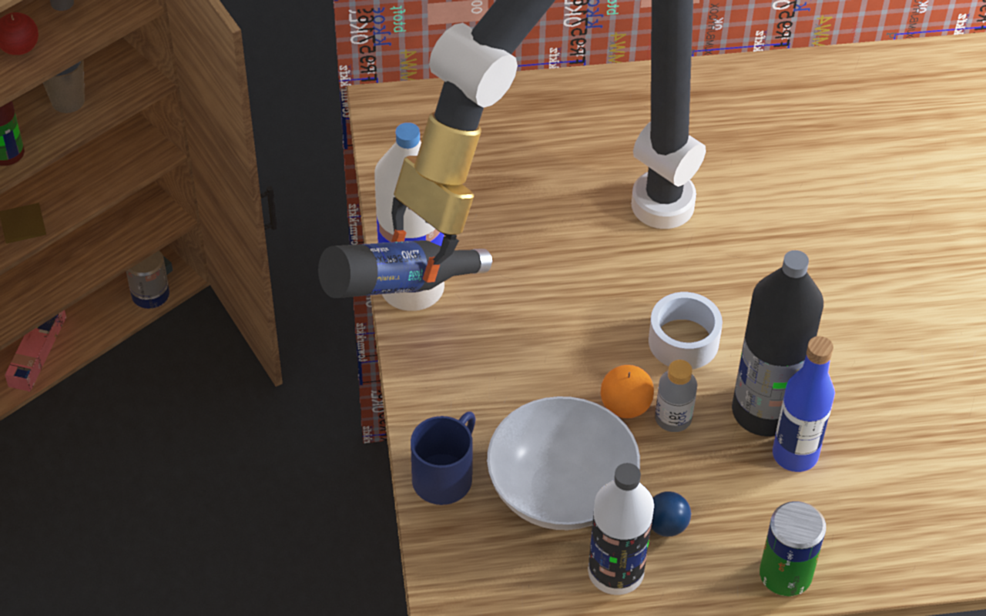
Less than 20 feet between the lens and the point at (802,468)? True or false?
True.
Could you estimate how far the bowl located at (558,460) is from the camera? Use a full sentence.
Looking through the camera, the bowl located at (558,460) is about 8.6 feet away.
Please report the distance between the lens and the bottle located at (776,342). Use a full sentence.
Looking through the camera, the bottle located at (776,342) is about 8.2 feet away.
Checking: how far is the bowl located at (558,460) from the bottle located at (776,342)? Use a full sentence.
The segment joining the bowl located at (558,460) and the bottle located at (776,342) has a length of 1.1 feet.
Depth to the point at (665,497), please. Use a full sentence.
The point at (665,497) is at a depth of 8.3 feet.
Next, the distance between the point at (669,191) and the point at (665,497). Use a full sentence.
From the point at (669,191) to the point at (665,497) it is 1.6 feet.
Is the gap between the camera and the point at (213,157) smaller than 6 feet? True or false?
False.
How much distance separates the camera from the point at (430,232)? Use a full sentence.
The z-distance from the camera to the point at (430,232) is 8.7 feet.
